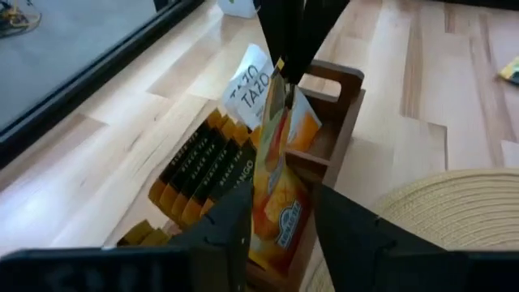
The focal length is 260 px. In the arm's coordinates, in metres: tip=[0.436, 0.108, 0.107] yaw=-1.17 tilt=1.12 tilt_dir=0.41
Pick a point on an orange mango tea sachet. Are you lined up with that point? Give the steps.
Orange mango tea sachet: at (276, 202)
Where the gripper would land, going straight down: (281, 255)
Gap right in the image ~ -0.001 m
Gap up in the image ~ 0.028 m
Image right, in the arm's axes = (cos(yaw), sin(yaw)) = (cos(-1.17), sin(-1.17)) = (0.390, -0.921)
Image up, in the arm's axes = (-sin(yaw), cos(yaw)) = (0.921, 0.390)
Move = gap right * image right + gap up * image up = -0.001 * (0.390, -0.921) + 0.028 * (0.921, 0.390) = (0.025, 0.012) m
Goal = tip + move = (0.436, 0.108) + (0.025, 0.012) = (0.461, 0.120) m
Distance to move = sqrt(0.025**2 + 0.012**2) = 0.028 m
Lined up (within 0.02 m)? 0.028 >= 0.02, so no
